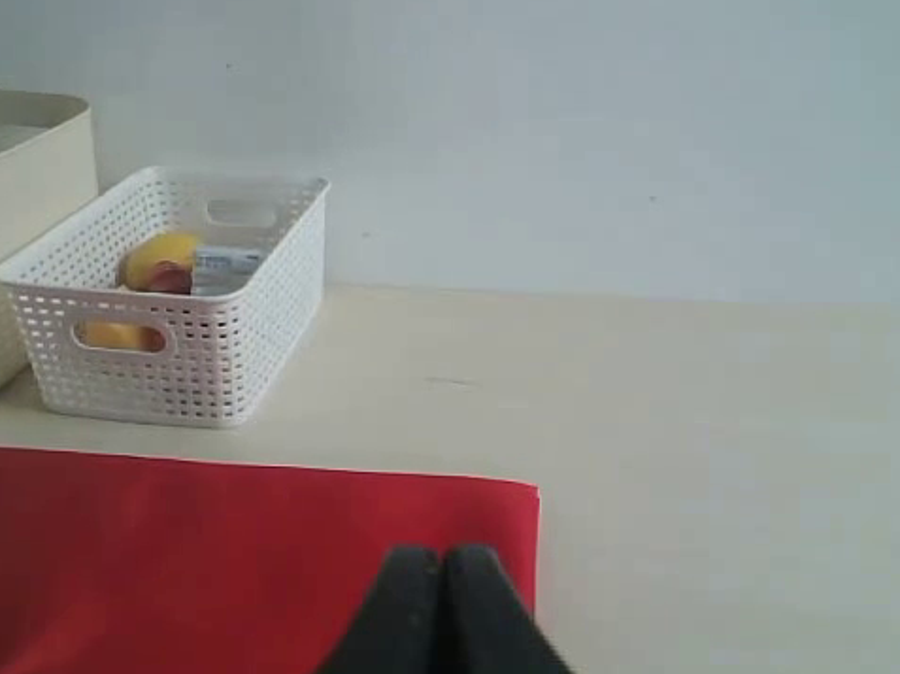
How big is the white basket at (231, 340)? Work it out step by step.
Real size ~ 20.8 cm
Opposite edges: (2, 283), (316, 307)
Apparent size = sqrt((316 - 2)**2 + (307 - 283)**2) = 315 px
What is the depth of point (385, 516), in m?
0.45
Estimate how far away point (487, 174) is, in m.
0.67
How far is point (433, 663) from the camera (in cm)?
9.3
